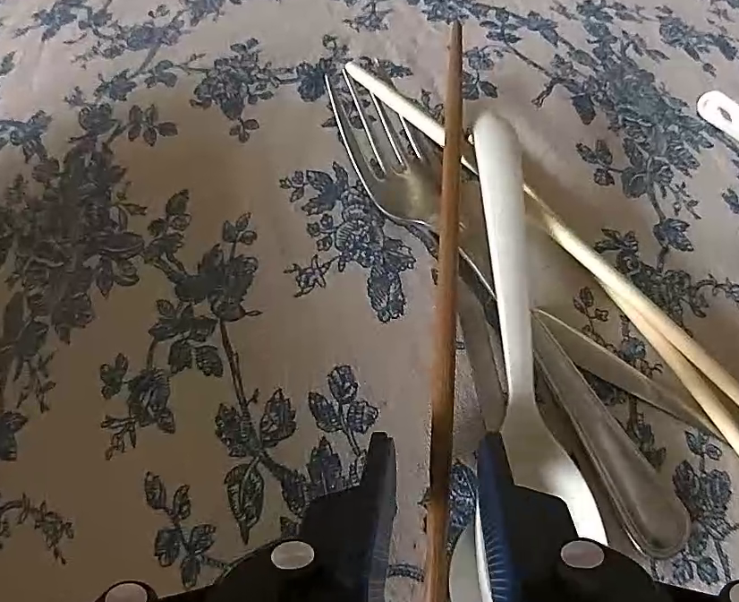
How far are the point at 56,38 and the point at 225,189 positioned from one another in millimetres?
150

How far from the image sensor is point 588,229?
0.172 meters

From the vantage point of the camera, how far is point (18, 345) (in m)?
0.147

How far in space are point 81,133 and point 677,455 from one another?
0.769 ft

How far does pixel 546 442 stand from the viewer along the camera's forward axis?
5.12 inches

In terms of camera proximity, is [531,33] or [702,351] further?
[531,33]

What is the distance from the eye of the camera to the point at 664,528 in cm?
12.6

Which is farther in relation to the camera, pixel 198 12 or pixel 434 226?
pixel 198 12

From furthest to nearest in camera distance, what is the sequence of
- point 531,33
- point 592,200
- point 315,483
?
1. point 531,33
2. point 592,200
3. point 315,483

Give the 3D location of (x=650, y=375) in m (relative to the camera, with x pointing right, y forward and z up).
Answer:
(0.083, 0.148, -0.022)

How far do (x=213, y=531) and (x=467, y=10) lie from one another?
23.3cm

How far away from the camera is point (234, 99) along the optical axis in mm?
195

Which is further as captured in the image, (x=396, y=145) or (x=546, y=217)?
(x=396, y=145)

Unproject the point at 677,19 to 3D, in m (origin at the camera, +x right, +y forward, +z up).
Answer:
(0.168, 0.245, 0.162)

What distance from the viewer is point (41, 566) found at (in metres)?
0.117

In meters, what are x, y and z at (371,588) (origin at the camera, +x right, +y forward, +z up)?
(-0.001, 0.078, -0.044)

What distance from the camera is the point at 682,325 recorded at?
156 millimetres

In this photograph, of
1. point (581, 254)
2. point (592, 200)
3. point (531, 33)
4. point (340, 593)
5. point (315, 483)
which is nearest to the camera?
point (340, 593)

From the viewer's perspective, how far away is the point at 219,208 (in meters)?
0.170

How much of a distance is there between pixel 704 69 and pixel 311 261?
22.3 centimetres

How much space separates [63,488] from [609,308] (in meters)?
0.169

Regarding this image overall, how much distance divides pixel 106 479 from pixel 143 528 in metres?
0.017

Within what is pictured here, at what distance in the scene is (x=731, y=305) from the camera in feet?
0.525
